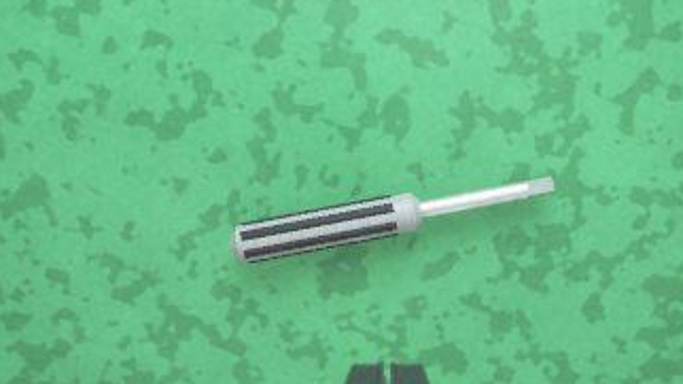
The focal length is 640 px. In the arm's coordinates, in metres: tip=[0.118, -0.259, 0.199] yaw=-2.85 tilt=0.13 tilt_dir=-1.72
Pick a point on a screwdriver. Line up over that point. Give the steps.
Screwdriver: pixel (363, 221)
Where the gripper would land: (368, 217)
Error right in the picture ≈ -0.002 m
Error up in the picture ≈ -0.002 m
Picture right, in the arm's axes = (cos(yaw), sin(yaw)) = (cos(-2.85), sin(-2.85)) = (-0.958, -0.287)
Picture up, in the arm's axes = (-sin(yaw), cos(yaw)) = (0.287, -0.958)
Move = error right × picture right + error up × picture up = -0.002 × (-0.958, -0.287) + (-0.002) × (0.287, -0.958) = (0.001, 0.002) m
New position = tip + move = (0.118, -0.259) + (0.001, 0.002) = (0.119, -0.257) m
Distance to move = √(0.001² + 0.002²) = 0.002 m
Lined up already (within 0.02 m)? 0.002 < 0.02, so yes
